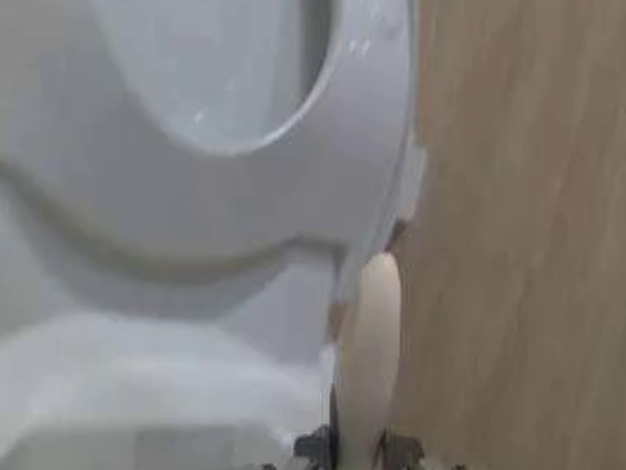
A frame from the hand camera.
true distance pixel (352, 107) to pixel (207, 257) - 14.2 centimeters
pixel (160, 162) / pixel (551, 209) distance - 51.3 centimeters
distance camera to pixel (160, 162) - 36.4 centimeters
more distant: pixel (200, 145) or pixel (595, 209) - pixel (595, 209)
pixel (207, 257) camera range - 40.9 centimeters
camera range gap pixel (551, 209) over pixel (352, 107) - 25.0 centimeters
